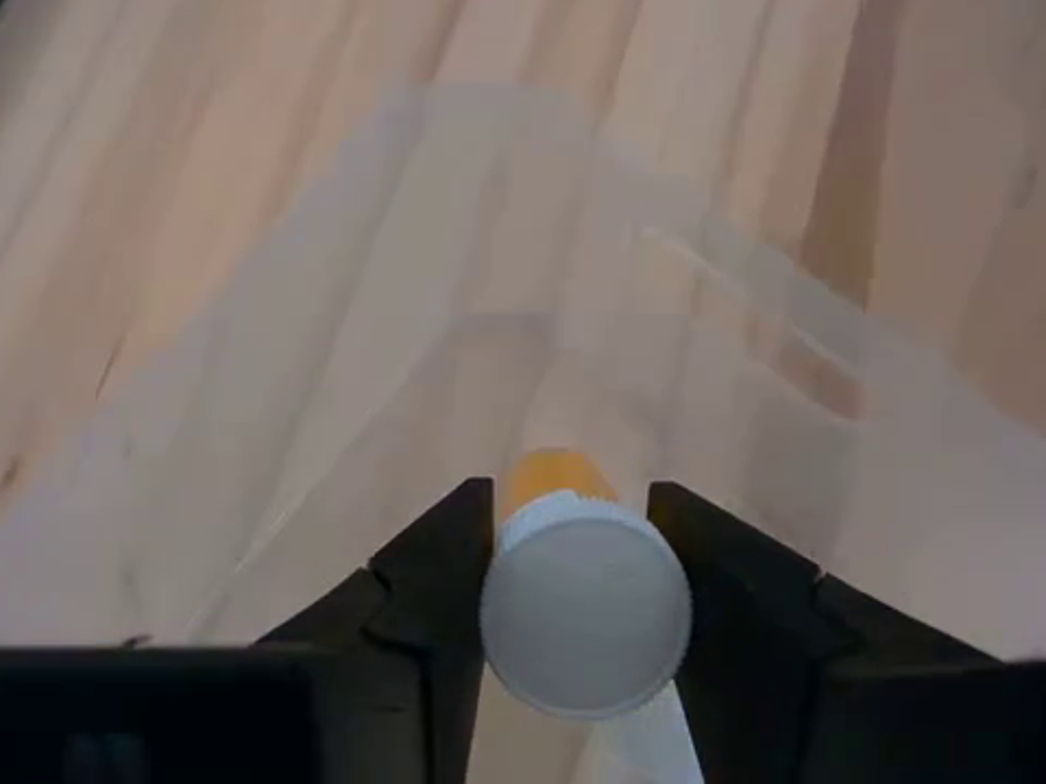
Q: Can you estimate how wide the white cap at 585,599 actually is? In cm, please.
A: Something like 2.5 centimeters.
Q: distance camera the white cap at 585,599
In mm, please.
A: 81 millimeters or so.
